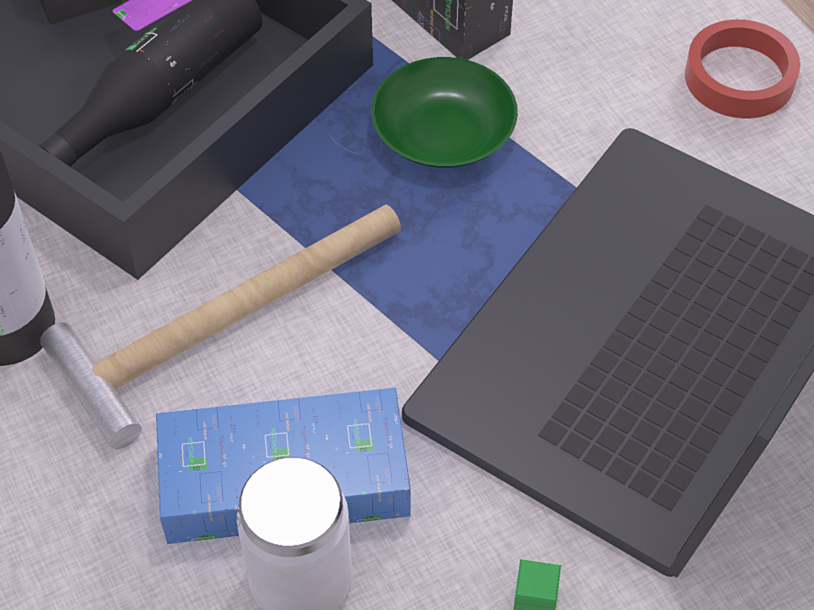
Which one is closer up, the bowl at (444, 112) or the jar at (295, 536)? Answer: The jar.
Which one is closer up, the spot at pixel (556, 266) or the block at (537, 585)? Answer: The block at (537, 585).
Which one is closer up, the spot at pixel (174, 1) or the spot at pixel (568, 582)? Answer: The spot at pixel (568, 582).
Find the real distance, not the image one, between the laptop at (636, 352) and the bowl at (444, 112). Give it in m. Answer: 0.29 m.
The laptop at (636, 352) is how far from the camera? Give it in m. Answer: 1.18 m.
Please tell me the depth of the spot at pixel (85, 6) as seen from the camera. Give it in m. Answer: 1.39 m.
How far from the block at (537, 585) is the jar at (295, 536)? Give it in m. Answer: 0.18 m.
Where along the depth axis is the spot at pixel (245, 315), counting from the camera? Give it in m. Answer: 1.20 m.
